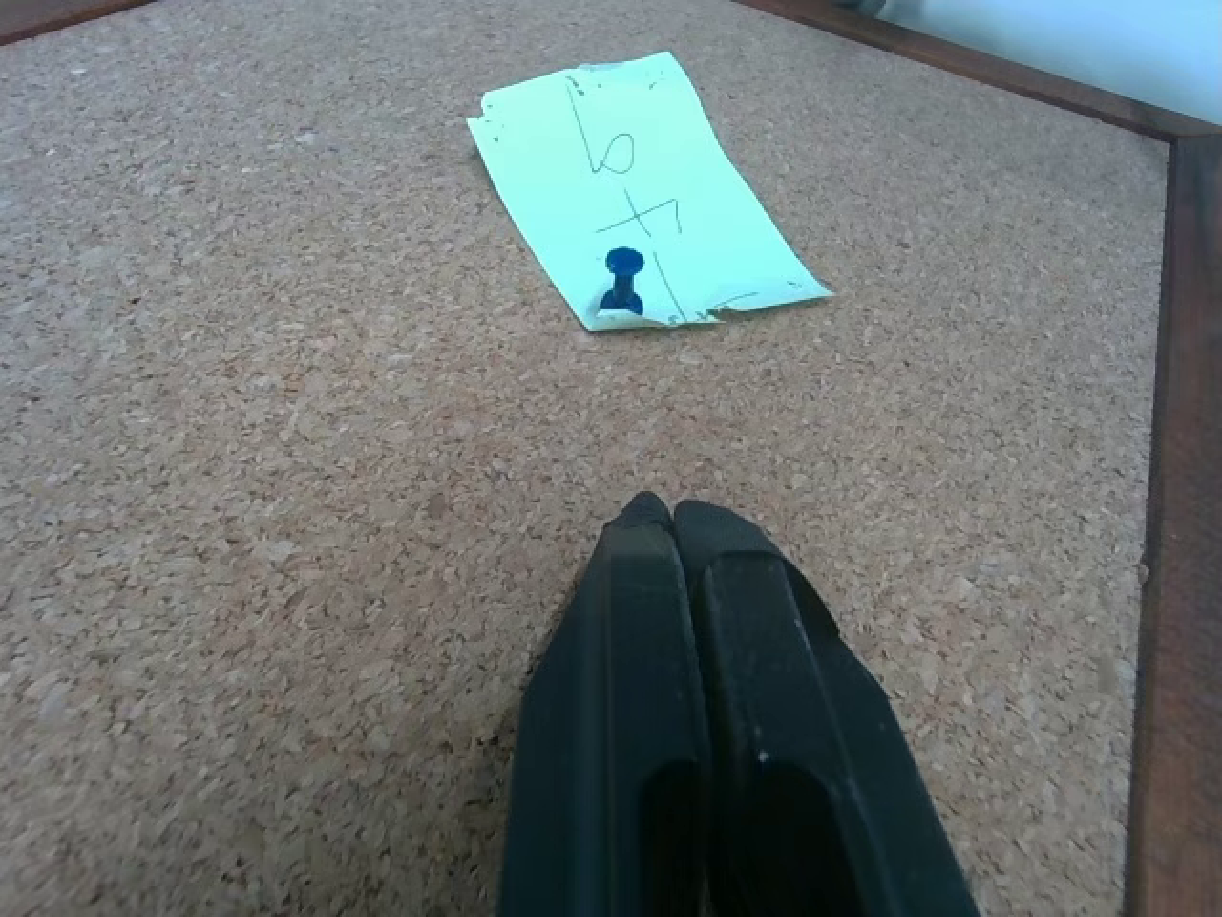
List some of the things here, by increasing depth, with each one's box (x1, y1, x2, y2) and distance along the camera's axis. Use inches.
- blue push pin: [600, 248, 643, 315], 5.0 in
- green paper note: [468, 53, 831, 331], 6.6 in

